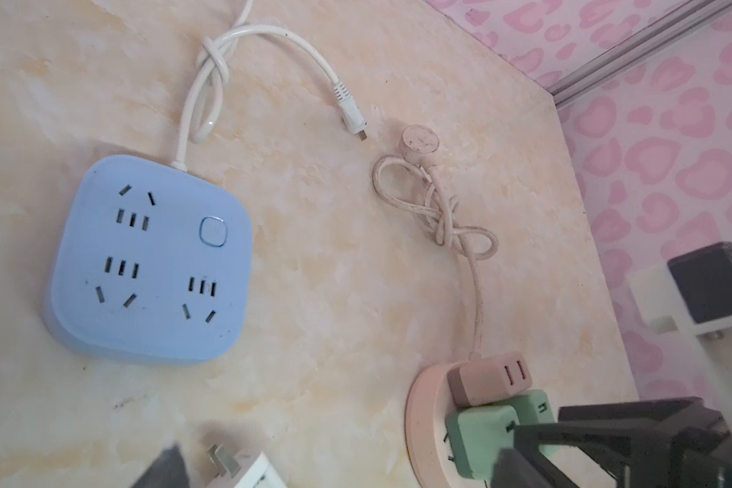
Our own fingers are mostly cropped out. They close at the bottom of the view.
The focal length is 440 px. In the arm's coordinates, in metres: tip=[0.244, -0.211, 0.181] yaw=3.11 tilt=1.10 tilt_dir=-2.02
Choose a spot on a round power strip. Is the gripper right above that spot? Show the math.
Round power strip: pixel (426, 431)
Where the gripper would land: (112, 471)
Offset right in the image: about 0.201 m
Offset up in the image: about 0.023 m
Image right, in the arm's axes = (cos(yaw), sin(yaw)) = (cos(3.11), sin(3.11)) = (-1.000, 0.032)
Image up, in the arm's axes = (-sin(yaw), cos(yaw)) = (-0.032, -1.000)
Move = offset right * image right + offset up * image up = 0.201 * (-1.000, 0.032) + 0.023 * (-0.032, -1.000) = (-0.202, -0.017) m
Target = tip + move = (0.244, -0.211) + (-0.202, -0.017) = (0.042, -0.228) m
Length of the move = sqrt((-0.202)^2 + (-0.017)^2) = 0.203 m
Lined up (within 0.02 m)? 0.203 >= 0.02, so no
